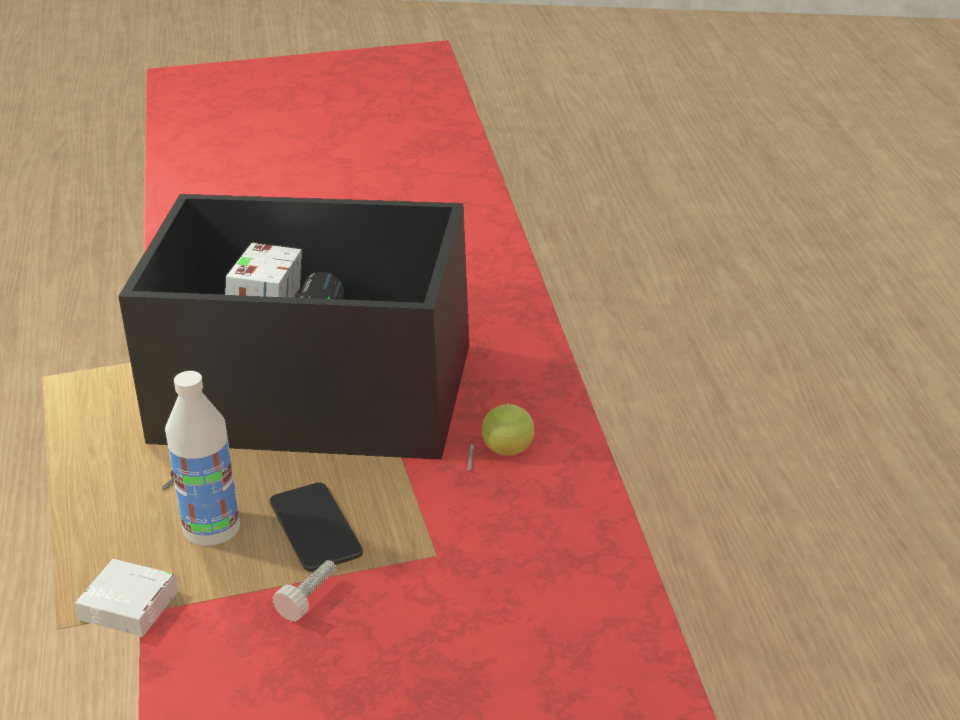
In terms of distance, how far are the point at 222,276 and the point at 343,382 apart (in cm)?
32.9

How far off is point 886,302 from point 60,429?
2.296 metres

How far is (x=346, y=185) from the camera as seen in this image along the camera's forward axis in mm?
2607

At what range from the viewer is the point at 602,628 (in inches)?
68.16

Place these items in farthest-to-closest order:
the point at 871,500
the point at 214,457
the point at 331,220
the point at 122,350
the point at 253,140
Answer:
1. the point at 122,350
2. the point at 871,500
3. the point at 253,140
4. the point at 331,220
5. the point at 214,457

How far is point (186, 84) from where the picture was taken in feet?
9.714

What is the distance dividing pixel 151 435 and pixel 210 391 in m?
0.113

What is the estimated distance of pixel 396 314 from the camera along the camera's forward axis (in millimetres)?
1876

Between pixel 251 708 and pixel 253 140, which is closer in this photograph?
pixel 251 708

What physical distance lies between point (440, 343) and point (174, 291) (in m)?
0.386

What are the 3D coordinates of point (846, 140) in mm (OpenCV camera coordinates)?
(1028, -616, 4503)

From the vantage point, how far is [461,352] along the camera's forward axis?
2124mm

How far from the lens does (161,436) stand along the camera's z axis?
2.024 meters

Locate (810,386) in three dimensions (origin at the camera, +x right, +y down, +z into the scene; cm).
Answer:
(72.4, 5.8, 351.4)

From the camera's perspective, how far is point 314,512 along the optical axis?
1.897 meters

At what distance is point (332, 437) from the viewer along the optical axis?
1.990 meters
